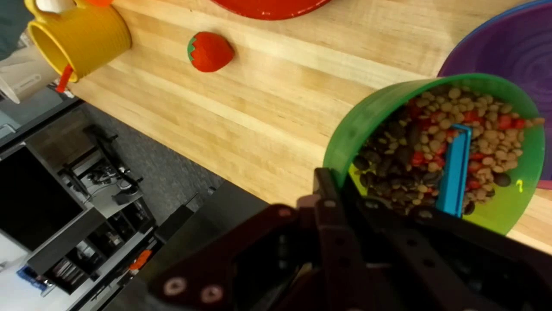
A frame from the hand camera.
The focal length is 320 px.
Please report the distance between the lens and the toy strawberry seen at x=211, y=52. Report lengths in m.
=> 0.350 m
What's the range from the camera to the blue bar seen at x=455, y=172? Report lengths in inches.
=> 6.7 in
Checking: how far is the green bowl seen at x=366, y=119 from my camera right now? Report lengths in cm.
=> 15.2 cm
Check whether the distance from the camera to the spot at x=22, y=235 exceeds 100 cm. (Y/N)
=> Y
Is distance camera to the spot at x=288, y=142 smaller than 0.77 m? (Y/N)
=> Y
